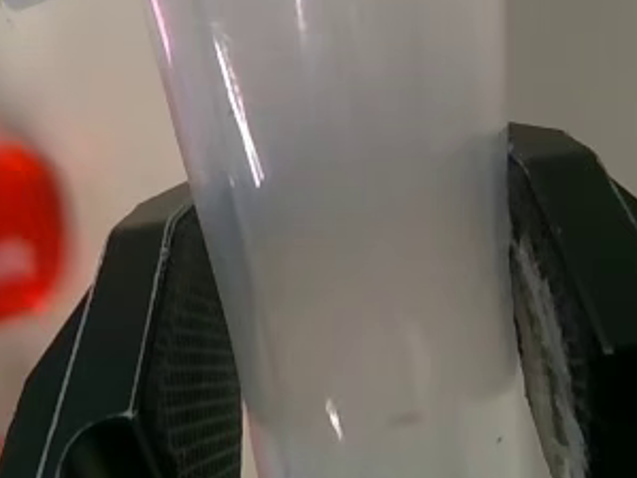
Along the camera's viewing axis, the syringe at pixel column 337, row 137 is 3.0 inches out.
Taking depth into account, the syringe at pixel column 337, row 137 and the point at column 456, row 263 are 0.7 inches apart.
The camera sees the point at column 456, row 263 at a depth of 3.3 inches.
